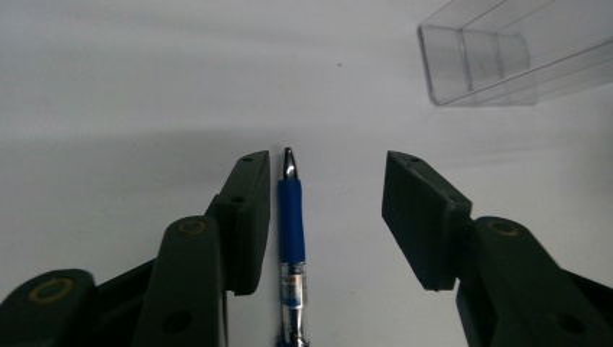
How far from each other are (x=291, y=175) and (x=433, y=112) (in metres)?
0.12

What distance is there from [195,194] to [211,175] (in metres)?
0.01

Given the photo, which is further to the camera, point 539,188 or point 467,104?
point 539,188

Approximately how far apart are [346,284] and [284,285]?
0.04 metres

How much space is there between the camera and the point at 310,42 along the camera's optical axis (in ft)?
0.58

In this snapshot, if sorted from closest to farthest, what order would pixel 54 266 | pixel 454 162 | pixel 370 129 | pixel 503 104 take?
pixel 54 266 → pixel 370 129 → pixel 454 162 → pixel 503 104

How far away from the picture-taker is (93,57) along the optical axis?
0.428 feet

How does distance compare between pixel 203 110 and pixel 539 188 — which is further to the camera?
pixel 539 188

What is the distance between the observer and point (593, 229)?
0.932 feet

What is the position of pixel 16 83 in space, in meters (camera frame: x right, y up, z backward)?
(-0.110, 0.035, -0.119)

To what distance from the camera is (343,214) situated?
0.17m

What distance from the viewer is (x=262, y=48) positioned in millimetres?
164

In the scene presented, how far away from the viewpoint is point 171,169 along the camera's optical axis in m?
0.14

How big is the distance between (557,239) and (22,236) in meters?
0.34

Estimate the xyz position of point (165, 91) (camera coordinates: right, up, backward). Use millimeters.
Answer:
(-64, 37, -141)

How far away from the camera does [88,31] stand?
0.13 metres

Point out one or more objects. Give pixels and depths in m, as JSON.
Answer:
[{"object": "pen", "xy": [289, 239], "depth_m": 0.148}, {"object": "holder", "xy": [508, 54], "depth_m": 0.255}]

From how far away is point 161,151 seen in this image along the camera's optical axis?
137 millimetres
